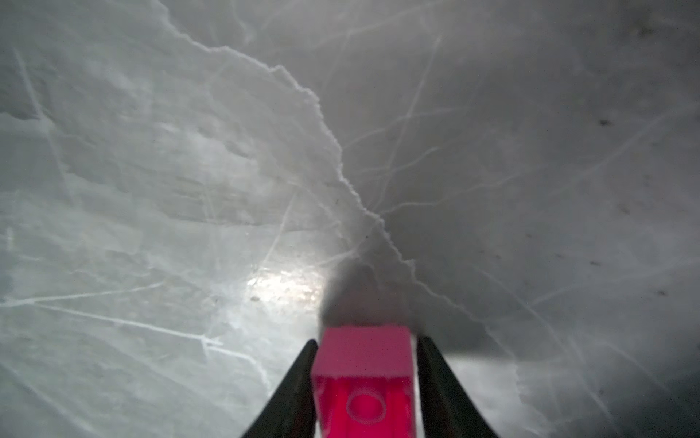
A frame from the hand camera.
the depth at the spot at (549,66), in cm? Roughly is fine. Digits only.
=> 7
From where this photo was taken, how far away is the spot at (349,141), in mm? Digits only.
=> 80
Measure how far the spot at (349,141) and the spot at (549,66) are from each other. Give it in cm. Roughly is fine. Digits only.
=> 6
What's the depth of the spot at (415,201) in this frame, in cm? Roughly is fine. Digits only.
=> 8
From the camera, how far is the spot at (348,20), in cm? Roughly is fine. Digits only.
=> 7
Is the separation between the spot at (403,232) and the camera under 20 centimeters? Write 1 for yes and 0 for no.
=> 1
